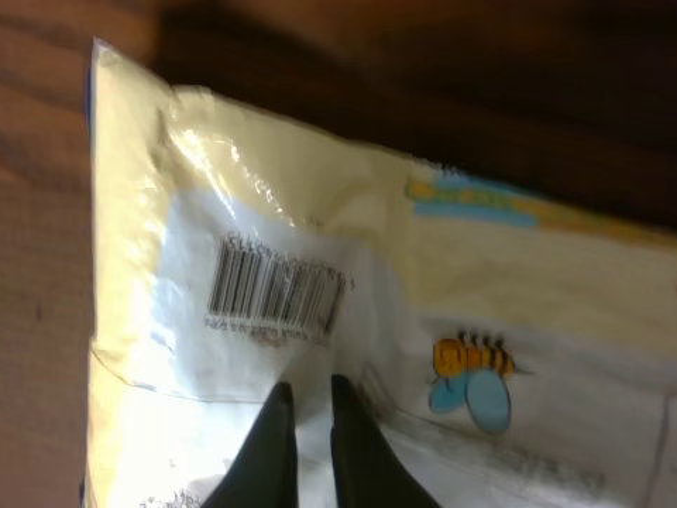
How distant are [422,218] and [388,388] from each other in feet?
0.129

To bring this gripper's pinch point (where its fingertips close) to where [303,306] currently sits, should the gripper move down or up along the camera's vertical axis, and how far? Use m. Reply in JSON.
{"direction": "up", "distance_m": 0.024}

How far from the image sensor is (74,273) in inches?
4.61

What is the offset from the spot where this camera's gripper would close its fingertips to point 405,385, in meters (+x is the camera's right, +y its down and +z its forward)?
(0.023, -0.004, 0.011)

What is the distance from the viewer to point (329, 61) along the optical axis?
0.317 ft

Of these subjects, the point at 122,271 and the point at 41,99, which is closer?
the point at 122,271

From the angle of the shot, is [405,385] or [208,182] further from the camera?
[405,385]

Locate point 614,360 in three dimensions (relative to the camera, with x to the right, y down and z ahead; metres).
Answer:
(0.059, 0.023, 0.102)

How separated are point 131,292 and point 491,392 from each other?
8.0 cm

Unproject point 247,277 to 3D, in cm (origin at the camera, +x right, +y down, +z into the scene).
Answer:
(-1.7, 0.4, 8.6)

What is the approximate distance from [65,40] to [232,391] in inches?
3.55

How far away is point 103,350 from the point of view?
0.092 m

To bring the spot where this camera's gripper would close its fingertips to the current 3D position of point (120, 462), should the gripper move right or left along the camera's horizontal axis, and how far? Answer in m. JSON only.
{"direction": "left", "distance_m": 0.041}

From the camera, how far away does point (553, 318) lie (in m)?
0.101

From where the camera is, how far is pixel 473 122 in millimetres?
96

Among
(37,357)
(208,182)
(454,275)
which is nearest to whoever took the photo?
(208,182)

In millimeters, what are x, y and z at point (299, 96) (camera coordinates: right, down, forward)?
(-9, -34, 99)

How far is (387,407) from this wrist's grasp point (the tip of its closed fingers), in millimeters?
23

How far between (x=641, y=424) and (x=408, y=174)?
0.075 meters

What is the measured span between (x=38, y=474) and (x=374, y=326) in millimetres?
121

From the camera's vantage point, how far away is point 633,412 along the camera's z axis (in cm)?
10.5

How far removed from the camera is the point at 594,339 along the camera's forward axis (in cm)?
10.2

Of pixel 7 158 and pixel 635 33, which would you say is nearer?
pixel 635 33

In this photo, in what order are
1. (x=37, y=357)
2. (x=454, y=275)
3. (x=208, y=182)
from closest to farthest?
(x=208, y=182) < (x=454, y=275) < (x=37, y=357)

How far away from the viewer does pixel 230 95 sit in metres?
0.101

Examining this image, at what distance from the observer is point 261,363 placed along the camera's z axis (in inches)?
3.60

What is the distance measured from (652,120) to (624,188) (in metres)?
0.013
